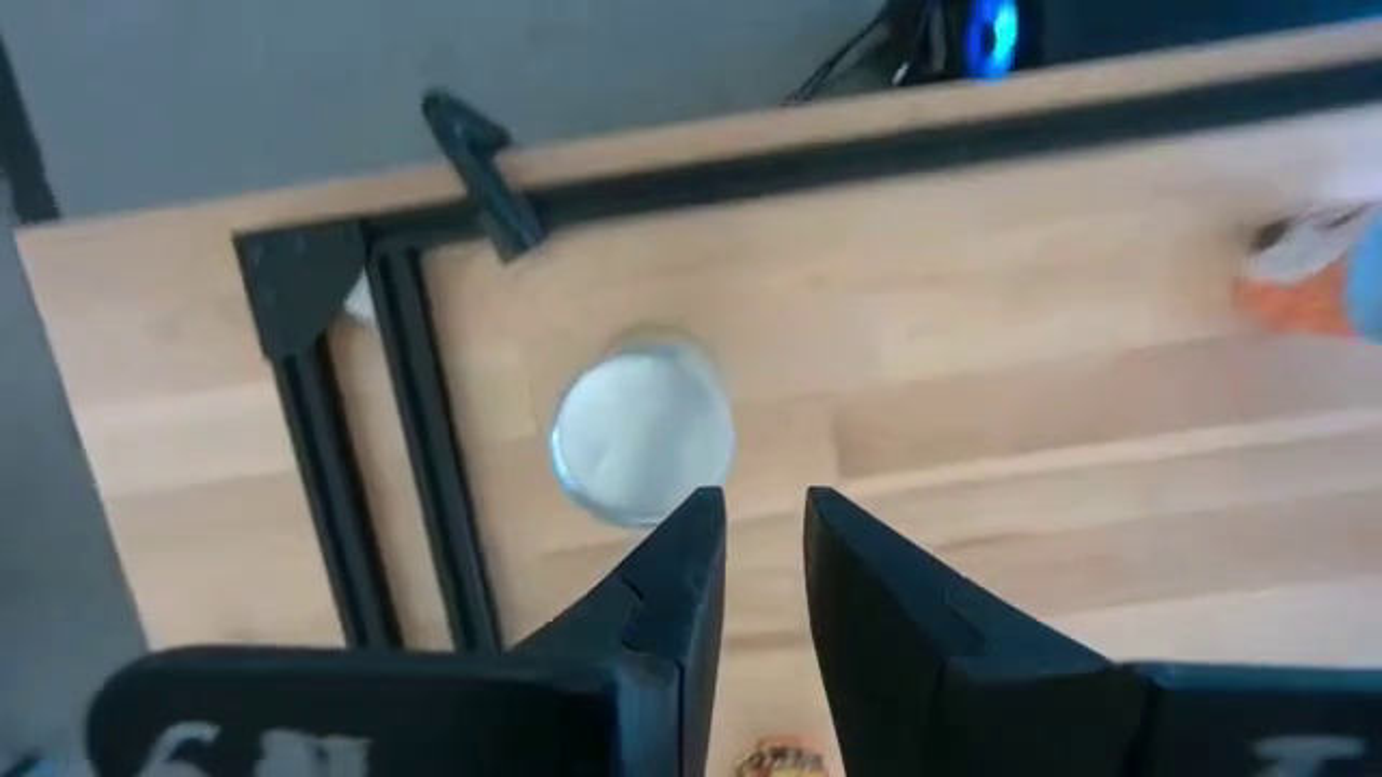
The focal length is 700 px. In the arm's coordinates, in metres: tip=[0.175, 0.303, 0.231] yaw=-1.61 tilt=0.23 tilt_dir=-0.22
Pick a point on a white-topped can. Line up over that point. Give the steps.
White-topped can: pixel (640, 428)
Going straight down, the gripper lands at: (709, 396)
Error right in the image: about -0.026 m
Error up in the image: about -0.012 m
Image right, in the arm's axes = (cos(yaw), sin(yaw)) = (cos(-1.61), sin(-1.61)) = (-0.039, -0.999)
Image up, in the arm's axes = (-sin(yaw), cos(yaw)) = (0.999, -0.039)
Move = error right * image right + error up * image up = -0.026 * (-0.039, -0.999) + (-0.012) * (0.999, -0.039) = (-0.011, 0.026) m
Goal = tip + move = (0.175, 0.303) + (-0.011, 0.026) = (0.164, 0.329) m
Length of the move = sqrt((-0.011)^2 + 0.026^2) = 0.028 m
Lined up before moving (within 0.02 m)? 0.028 >= 0.02, so no
